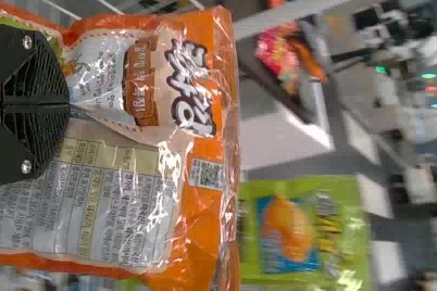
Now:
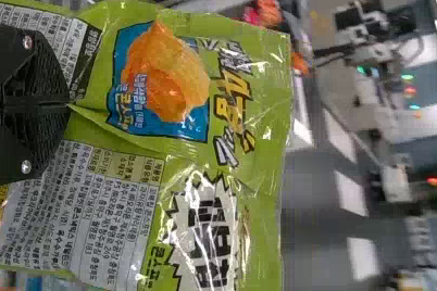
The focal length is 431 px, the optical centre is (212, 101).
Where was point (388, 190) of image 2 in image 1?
[412, 191]
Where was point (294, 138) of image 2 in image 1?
[310, 142]
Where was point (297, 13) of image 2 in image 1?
[313, 21]
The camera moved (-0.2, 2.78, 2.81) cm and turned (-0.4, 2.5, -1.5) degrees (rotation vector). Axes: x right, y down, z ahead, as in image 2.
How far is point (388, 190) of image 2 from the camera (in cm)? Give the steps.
Match in image 1: (412, 191)
Lens distortion: small
Corrected for the turn = (412, 191) rotated by (0.4, -2.5, 1.5) degrees = (387, 191)
Parallax in x = 387 - 388 = -1 px, too small to triangulate
Depth by eye ~ 702.6 cm
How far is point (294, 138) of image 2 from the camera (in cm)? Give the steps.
Match in image 1: (310, 142)
Lens distortion: small
Corrected for the turn = (310, 142) rotated by (0.4, -2.5, 1.5) degrees = (289, 141)
Parallax in x = 289 - 294 = -5 px, too small to triangulate
Depth by eye ~ 220.1 cm
